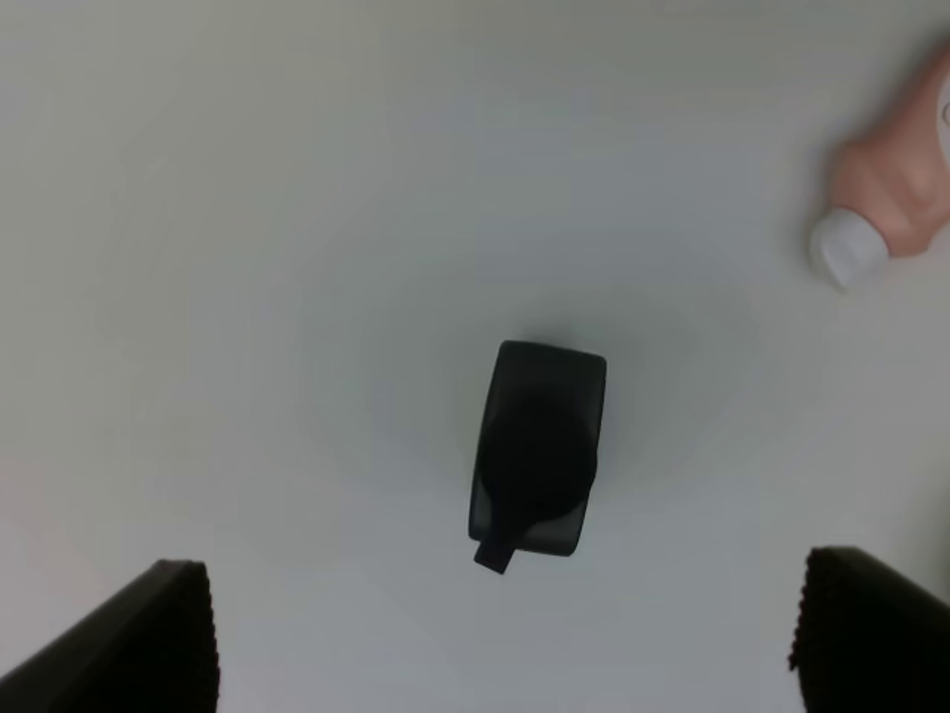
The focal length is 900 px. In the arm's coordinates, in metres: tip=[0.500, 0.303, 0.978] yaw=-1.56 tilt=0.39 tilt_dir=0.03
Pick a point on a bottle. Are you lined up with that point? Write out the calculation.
Bottle: at (888, 214)
Going straight down, the gripper lands at: (497, 471)
Offset right in the picture ≈ 0.149 m
Offset up in the picture ≈ 0.081 m
Picture right, in the arm's axes = (cos(yaw), sin(yaw)) = (cos(-1.56), sin(-1.56)) = (0.011, -1.000)
Picture up, in the arm's axes = (-sin(yaw), cos(yaw)) = (1.000, 0.011)
Move = offset right * picture right + offset up * picture up = 0.149 * (0.011, -1.000) + 0.081 * (1.000, 0.011) = (0.083, -0.148) m
Target = tip + move = (0.500, 0.303) + (0.083, -0.148) = (0.583, 0.155) m
Length of the move = sqrt(0.083^2 + (-0.148)^2) = 0.170 m
Lined up (within 0.02 m)? 0.170 >= 0.02, so no
